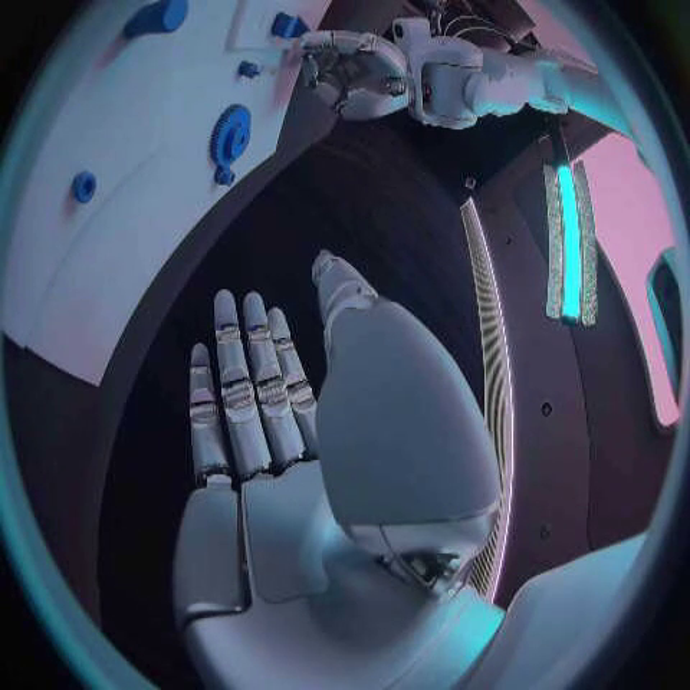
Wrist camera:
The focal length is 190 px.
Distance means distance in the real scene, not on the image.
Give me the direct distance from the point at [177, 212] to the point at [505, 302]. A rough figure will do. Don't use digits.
one thousand seven hundred ninety-seven millimetres
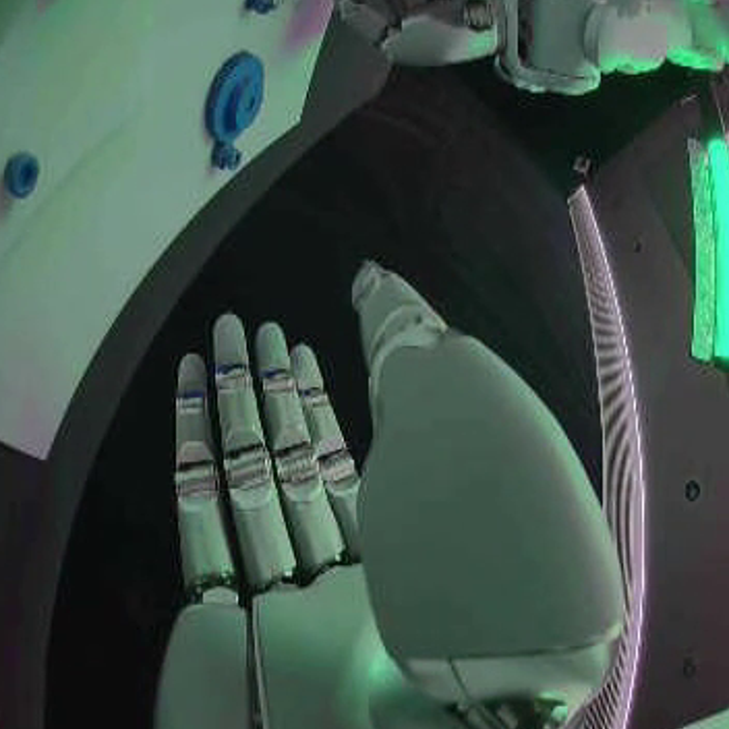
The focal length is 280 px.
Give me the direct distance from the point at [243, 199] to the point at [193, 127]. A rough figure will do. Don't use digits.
one hundred seventy-two millimetres
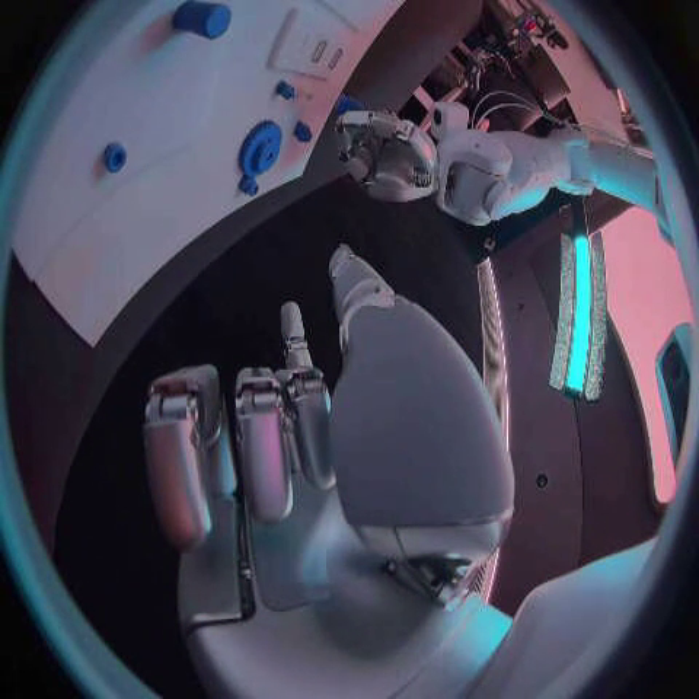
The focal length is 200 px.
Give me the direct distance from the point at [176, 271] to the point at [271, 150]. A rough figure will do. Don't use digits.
one hundred eighty millimetres
